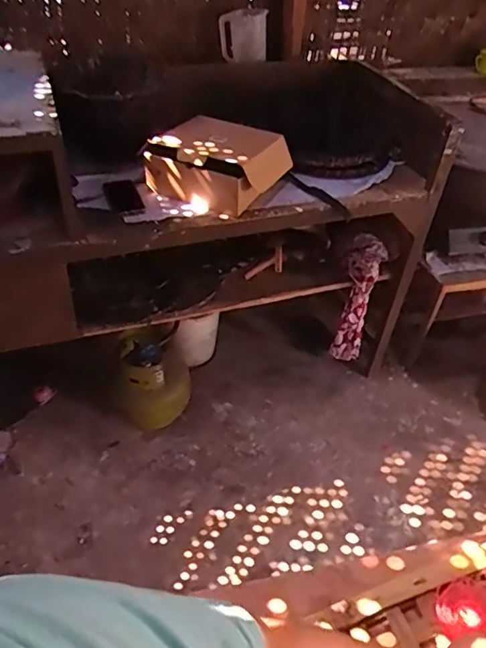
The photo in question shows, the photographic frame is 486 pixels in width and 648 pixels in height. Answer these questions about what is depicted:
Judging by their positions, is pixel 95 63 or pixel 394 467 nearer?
pixel 95 63

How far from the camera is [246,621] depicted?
13.66 inches

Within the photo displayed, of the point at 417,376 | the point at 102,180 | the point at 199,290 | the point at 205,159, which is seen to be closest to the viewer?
the point at 205,159

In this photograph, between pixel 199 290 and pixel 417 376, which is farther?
pixel 417 376

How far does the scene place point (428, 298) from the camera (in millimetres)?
1997

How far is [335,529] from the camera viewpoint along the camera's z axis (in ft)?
4.754

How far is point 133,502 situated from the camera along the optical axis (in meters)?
1.496

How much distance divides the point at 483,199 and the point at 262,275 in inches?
28.63

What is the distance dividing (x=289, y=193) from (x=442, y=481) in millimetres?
1000

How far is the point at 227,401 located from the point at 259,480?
0.313 meters

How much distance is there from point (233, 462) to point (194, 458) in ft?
0.403

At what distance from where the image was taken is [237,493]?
150.9 cm

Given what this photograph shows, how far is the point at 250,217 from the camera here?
1.250 m

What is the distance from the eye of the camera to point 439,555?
0.636 m

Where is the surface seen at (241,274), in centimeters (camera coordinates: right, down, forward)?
(-0.5, -14.6, 150.5)

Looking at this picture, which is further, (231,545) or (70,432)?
(70,432)

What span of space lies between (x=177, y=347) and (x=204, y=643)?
1.379m

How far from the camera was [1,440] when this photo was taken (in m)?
1.557

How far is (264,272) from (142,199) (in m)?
0.429

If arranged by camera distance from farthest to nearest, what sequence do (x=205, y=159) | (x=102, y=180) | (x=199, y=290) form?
(x=199, y=290) > (x=102, y=180) > (x=205, y=159)

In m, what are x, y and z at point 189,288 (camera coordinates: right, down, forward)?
(-0.157, -0.102, 1.494)

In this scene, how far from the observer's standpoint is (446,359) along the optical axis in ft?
6.484

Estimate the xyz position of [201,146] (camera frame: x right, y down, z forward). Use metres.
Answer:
(-0.097, -0.417, 1.205)
